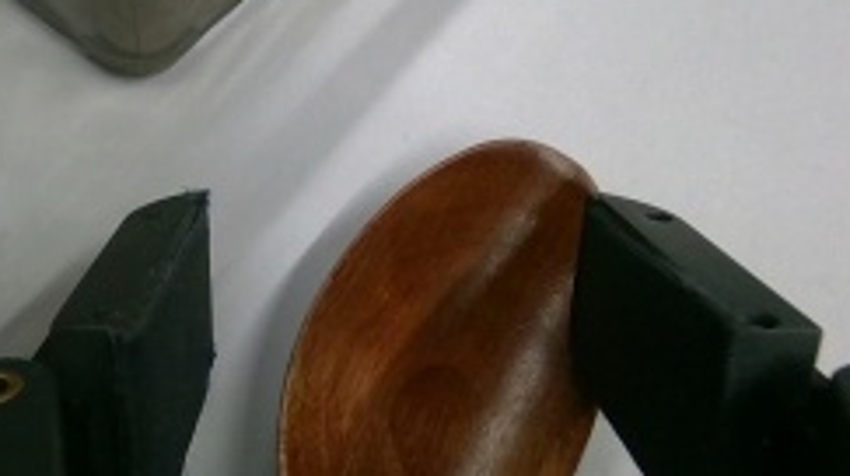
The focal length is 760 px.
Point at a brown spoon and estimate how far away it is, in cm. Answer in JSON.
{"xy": [435, 432], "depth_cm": 8.7}
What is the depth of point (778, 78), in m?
0.151
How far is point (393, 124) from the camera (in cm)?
13.5
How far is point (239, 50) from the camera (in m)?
0.137
